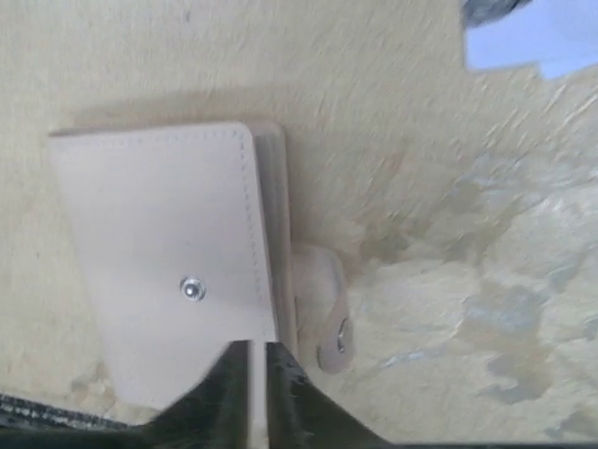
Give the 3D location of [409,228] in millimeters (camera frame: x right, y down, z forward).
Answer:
(35, 2, 180)

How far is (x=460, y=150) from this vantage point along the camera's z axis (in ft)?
0.55

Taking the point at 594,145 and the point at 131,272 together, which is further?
the point at 131,272

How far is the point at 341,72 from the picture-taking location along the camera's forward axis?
0.17 metres

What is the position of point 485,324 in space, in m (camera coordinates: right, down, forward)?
(0.063, 0.034, 0.187)

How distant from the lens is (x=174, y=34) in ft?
0.56

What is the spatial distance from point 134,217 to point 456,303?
11.0 cm

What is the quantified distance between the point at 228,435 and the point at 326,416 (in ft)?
0.06

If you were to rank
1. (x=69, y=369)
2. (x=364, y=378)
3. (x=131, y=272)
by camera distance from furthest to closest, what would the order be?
(x=69, y=369)
(x=364, y=378)
(x=131, y=272)

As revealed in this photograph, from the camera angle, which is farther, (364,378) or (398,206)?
(364,378)

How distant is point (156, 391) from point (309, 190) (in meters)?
0.10

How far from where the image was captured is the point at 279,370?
112 mm

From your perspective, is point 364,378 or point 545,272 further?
point 364,378

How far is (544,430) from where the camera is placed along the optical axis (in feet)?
0.65

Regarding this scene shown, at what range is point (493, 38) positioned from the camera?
0.507 ft

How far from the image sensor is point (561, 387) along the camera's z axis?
191 mm

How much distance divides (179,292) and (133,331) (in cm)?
2.9

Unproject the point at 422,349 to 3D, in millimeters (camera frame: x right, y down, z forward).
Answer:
(43, 44, 196)

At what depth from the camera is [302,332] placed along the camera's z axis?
0.659ft

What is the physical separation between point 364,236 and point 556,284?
0.204 feet

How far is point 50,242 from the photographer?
0.21m

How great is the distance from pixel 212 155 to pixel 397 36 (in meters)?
0.06

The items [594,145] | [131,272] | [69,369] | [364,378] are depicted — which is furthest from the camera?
[69,369]
